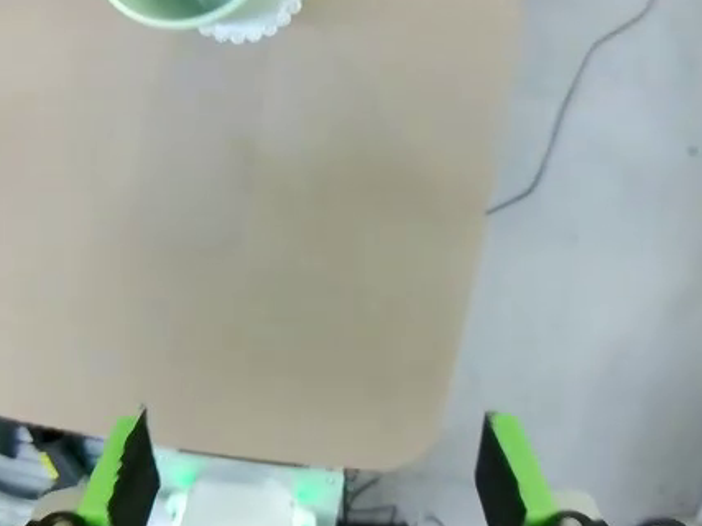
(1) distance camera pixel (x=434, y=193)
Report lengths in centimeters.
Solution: 43.8 centimeters
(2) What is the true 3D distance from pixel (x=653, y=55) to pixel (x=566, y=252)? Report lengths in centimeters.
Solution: 51.5 centimeters
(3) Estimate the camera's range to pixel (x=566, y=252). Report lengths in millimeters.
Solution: 1361 millimeters
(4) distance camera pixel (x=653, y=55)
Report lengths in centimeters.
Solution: 121.0 centimeters
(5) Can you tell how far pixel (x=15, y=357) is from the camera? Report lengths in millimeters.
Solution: 476 millimeters
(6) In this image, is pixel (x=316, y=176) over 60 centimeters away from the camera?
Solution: No
